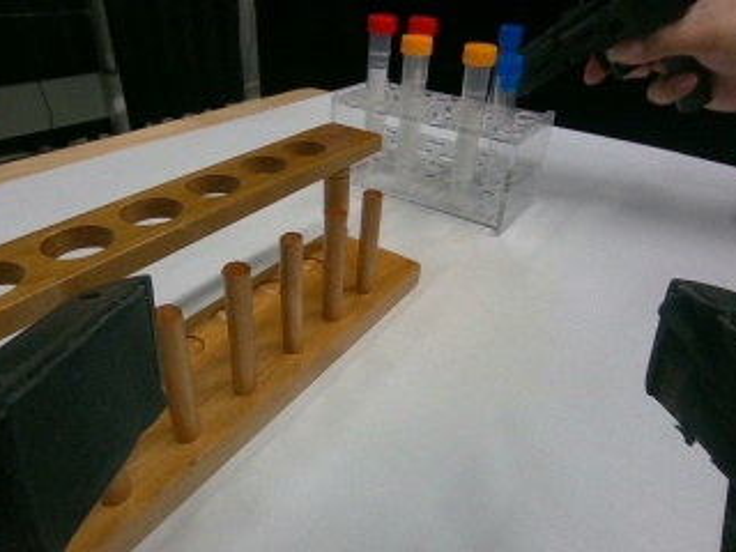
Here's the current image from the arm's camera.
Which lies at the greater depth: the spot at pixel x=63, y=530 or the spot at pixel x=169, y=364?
The spot at pixel x=169, y=364.
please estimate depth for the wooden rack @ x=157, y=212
Around 19.4 cm.
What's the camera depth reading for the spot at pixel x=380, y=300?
Around 26.6 cm.
